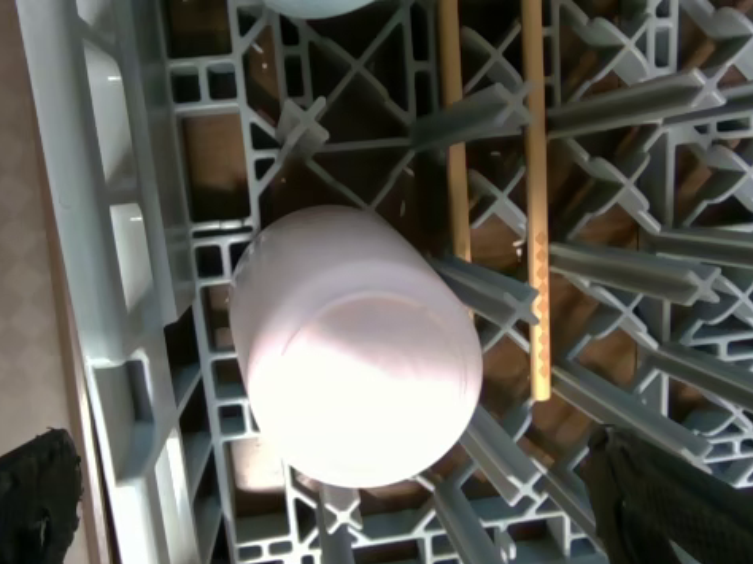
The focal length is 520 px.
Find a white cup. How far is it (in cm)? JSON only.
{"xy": [355, 336], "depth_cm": 11.7}
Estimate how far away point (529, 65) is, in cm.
19.3
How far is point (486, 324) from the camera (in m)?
0.22
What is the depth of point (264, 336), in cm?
11.8
